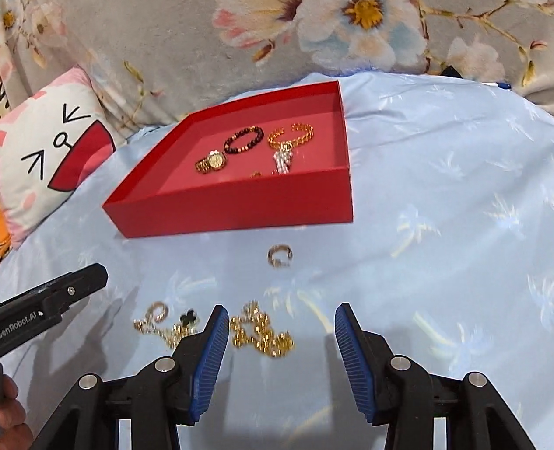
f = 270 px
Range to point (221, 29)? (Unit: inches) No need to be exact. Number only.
16
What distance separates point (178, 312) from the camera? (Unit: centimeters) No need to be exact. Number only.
17
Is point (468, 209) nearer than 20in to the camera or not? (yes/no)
yes
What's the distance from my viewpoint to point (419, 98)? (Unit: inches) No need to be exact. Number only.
12
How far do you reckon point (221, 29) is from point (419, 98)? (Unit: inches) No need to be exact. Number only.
14
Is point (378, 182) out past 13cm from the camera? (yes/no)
yes
